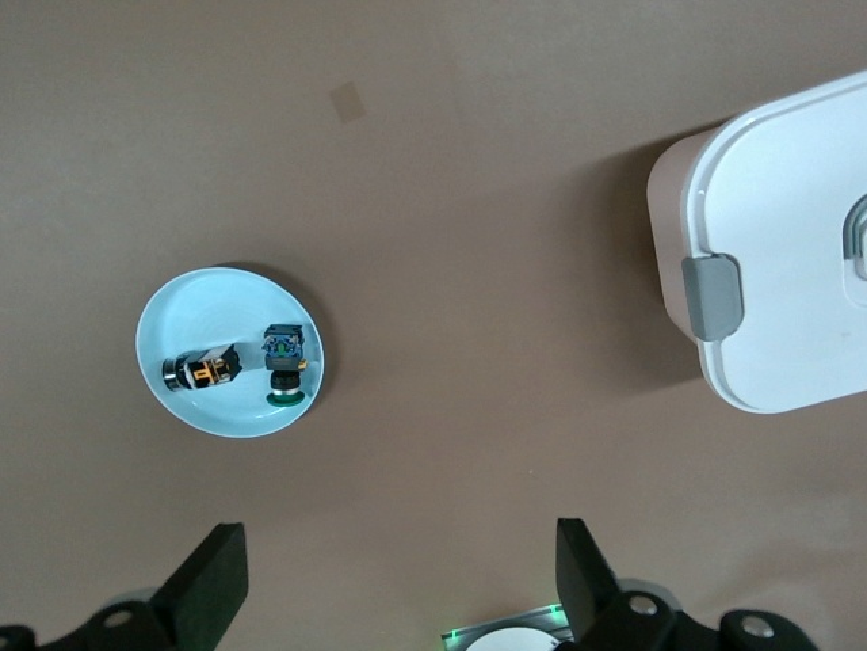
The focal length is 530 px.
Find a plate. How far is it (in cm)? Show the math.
Location: (205, 305)
Opposite edges: (164, 286), (297, 419)
Span in pixels = √((297 − 164)² + (419 − 286)²) = 188 px
Physical span ≈ 18.5 cm
Distance = focal length × physical span ÷ span in pixels = 530 × 18.5 ÷ 188 = 52.2 cm
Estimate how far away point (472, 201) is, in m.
0.498
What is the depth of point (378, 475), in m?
0.597
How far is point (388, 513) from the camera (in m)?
0.615
